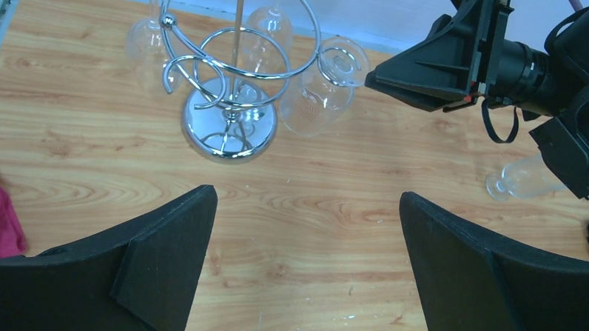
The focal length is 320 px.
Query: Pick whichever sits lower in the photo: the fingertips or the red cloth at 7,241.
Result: the red cloth at 7,241
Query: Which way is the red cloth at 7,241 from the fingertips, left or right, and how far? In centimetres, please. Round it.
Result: left by 34cm
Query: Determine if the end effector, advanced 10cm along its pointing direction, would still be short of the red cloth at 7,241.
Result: no
